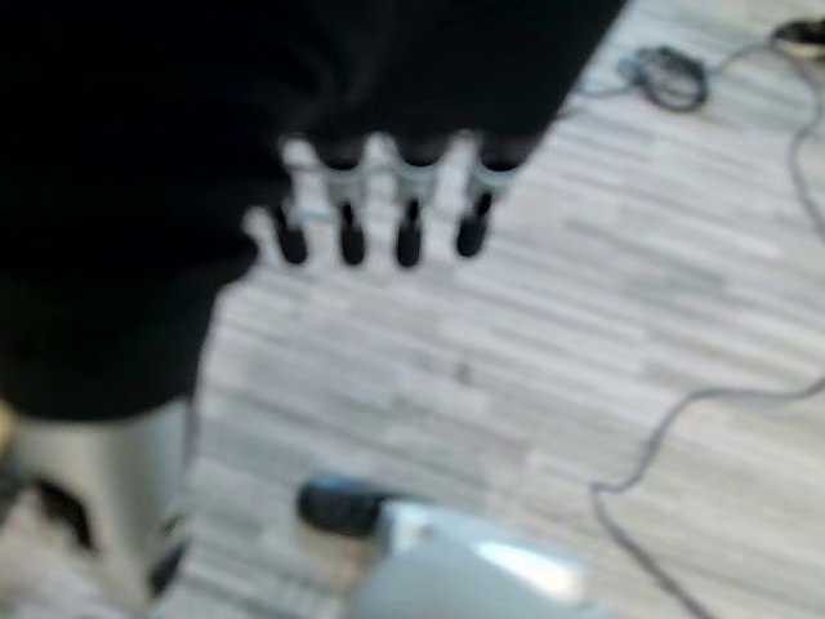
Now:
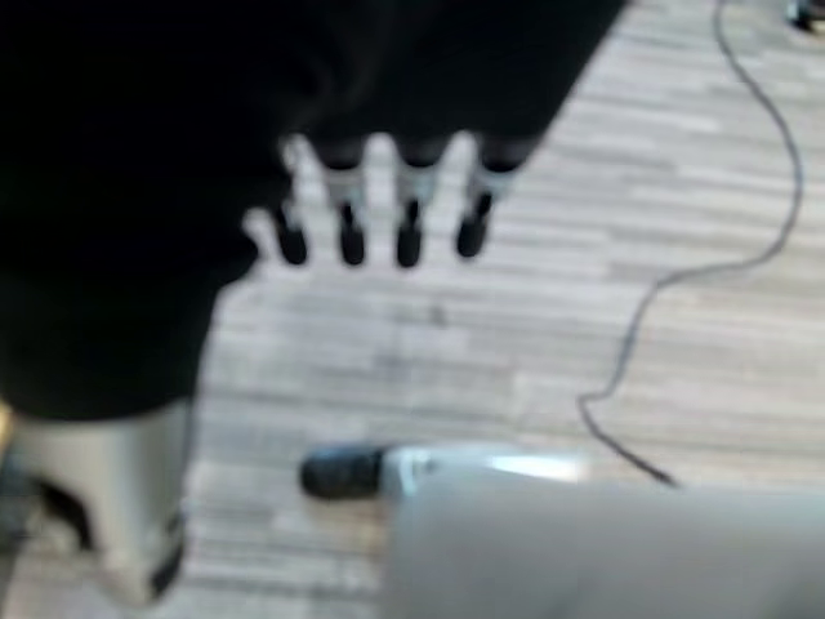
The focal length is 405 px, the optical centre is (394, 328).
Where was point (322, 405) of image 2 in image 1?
[335, 434]
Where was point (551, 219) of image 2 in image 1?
[594, 306]
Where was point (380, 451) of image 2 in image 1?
[382, 497]
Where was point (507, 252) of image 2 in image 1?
[543, 327]
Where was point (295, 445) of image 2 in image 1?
[300, 467]
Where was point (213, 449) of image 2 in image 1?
[223, 451]
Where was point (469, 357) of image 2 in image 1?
[488, 422]
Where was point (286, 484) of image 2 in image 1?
[283, 503]
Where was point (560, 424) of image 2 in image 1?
[565, 513]
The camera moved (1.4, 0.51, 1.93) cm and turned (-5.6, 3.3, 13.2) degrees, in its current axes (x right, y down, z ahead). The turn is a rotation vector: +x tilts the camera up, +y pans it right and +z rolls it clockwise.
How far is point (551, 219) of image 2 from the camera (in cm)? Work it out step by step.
In image 1: (594, 306)
Lens distortion: small
Corrected for the turn = (594, 306) rotated by (5.6, -3.3, -13.2) degrees = (554, 225)
Disparity in y = 225 - 219 = 6 px, too small to triangulate
Depth by eye ≈ 71.5 cm
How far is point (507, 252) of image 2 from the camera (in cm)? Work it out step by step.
In image 1: (543, 327)
Lens distortion: small
Corrected for the turn = (543, 327) rotated by (5.6, -3.3, -13.2) degrees = (510, 257)
Disparity in y = 257 - 252 = 5 px, too small to triangulate
Depth by eye ≈ 68.9 cm
